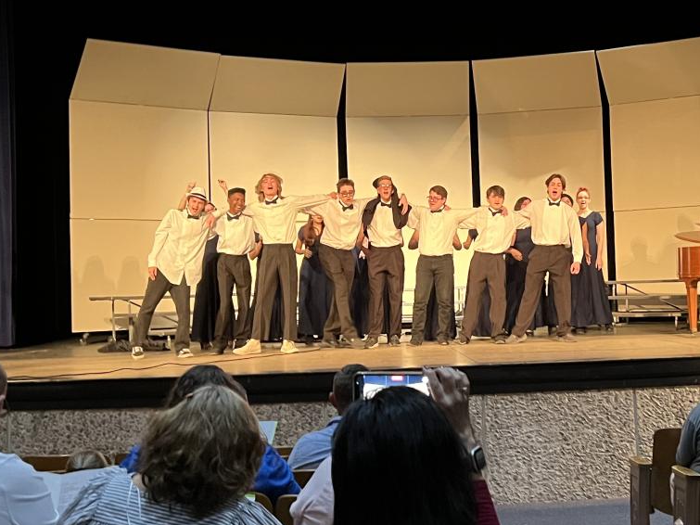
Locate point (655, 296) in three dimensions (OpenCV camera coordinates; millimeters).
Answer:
(3451, 382, 13238)

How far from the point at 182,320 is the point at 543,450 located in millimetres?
4051

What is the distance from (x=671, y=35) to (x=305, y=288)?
5.65 meters

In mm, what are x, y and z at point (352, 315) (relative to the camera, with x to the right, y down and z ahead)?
(31, 488, 10994)

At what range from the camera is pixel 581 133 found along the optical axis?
14.1 m

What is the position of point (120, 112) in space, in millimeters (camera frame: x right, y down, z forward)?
(-2470, -1620, 13333)

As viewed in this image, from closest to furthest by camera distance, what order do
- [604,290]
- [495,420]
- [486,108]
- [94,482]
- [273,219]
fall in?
[94,482] < [495,420] < [273,219] < [604,290] < [486,108]

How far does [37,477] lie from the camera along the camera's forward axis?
8.73 ft

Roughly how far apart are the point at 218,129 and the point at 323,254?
4.13 meters

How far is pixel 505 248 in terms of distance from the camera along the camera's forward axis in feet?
34.4

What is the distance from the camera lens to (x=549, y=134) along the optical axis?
14.2m

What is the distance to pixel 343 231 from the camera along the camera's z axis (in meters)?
10.3

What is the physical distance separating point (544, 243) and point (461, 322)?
6.08 ft

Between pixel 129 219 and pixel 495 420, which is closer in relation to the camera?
pixel 495 420

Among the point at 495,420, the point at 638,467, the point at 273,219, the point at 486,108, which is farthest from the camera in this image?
the point at 486,108

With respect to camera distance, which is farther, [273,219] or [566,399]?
[273,219]

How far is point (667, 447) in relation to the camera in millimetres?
5348

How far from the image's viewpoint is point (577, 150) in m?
14.1

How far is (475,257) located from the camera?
1051cm

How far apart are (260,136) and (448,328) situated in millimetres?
4476

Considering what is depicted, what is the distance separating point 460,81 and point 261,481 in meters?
11.2

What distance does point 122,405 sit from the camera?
723 cm
